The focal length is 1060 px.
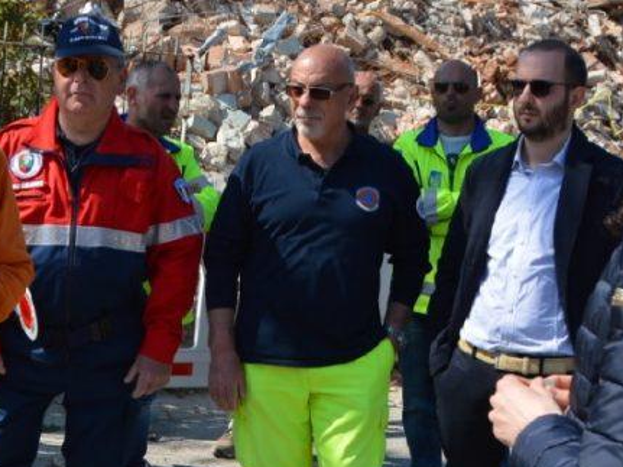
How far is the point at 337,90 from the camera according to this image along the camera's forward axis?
155 inches

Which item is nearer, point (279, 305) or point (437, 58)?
point (279, 305)

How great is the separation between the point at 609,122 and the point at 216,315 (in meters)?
10.6

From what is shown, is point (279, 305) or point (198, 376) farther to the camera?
point (198, 376)

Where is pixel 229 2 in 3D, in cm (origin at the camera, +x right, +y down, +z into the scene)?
(-113, -316, 1446)

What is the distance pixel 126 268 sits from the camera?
382 cm

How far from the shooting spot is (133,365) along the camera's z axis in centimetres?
388

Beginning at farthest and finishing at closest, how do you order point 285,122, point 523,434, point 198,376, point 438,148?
point 285,122, point 198,376, point 438,148, point 523,434

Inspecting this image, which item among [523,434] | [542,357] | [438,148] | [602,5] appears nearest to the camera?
[523,434]

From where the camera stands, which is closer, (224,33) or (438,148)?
(438,148)

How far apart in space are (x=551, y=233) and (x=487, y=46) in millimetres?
11677

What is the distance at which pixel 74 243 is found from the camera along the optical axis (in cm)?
374

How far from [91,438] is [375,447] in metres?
1.04

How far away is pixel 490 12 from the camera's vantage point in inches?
635

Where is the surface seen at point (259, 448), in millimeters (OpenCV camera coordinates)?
(-197, 810, 3961)

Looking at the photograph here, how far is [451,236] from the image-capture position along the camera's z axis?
4051 millimetres

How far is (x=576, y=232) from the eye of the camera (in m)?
3.68

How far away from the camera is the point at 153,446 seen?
19.4 ft

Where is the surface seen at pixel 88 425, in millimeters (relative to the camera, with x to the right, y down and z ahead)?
(-818, 709, 3814)

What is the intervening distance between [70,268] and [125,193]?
1.12ft

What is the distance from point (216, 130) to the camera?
10.5 m

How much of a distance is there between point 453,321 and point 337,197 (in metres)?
0.61

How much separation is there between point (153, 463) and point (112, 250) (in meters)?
2.18
